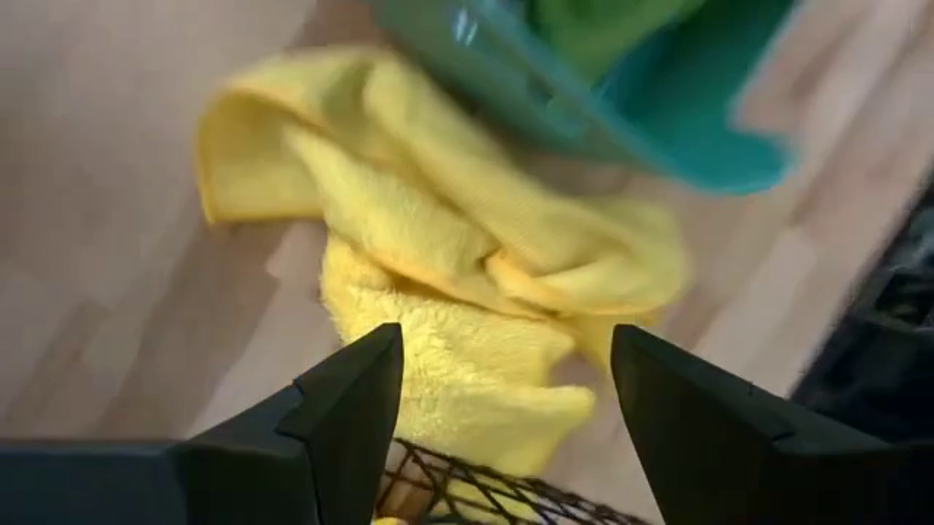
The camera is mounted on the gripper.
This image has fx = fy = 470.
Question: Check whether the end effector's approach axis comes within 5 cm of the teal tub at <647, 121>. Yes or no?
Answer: no

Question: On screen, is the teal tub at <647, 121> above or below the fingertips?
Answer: above

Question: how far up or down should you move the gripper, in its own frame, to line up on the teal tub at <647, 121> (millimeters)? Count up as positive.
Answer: 42

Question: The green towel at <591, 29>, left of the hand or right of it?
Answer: right

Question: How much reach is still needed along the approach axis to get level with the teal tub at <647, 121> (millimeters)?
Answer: 170

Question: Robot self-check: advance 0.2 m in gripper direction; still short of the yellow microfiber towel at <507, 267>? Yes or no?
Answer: no

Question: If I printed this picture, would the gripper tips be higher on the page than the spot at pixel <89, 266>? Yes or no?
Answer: no

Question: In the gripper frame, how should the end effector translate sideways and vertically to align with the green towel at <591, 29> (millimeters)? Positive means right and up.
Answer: [49, 86]

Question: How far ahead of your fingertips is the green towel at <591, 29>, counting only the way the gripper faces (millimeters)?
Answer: 160

